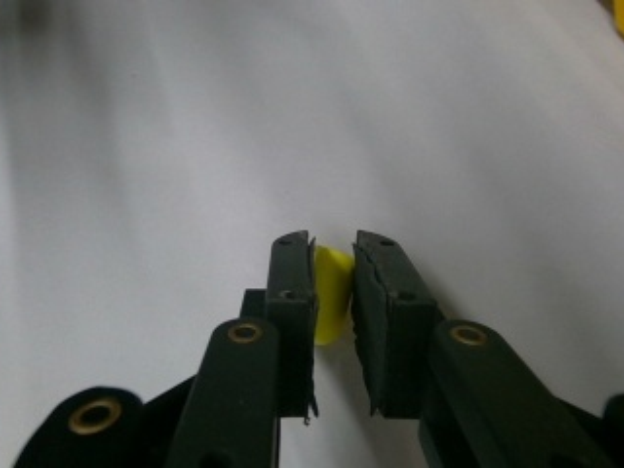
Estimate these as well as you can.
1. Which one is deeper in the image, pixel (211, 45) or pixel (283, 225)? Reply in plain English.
Out of pixel (283, 225) and pixel (211, 45), the one further from the camera is pixel (211, 45).
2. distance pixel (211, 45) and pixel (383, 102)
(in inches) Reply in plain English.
The straight-line distance between pixel (211, 45) and pixel (383, 102) is 2.9in.
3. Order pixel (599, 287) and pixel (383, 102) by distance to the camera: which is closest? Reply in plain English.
Of the two, pixel (599, 287) and pixel (383, 102), the one nearest the camera is pixel (599, 287).
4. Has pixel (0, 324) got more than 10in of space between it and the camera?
nope
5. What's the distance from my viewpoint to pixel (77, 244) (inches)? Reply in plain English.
The estimated depth of pixel (77, 244) from the camera is 5.5in.
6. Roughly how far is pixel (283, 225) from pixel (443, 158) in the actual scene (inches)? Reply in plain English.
Measured point to point, pixel (283, 225) and pixel (443, 158) are 2.1in apart.
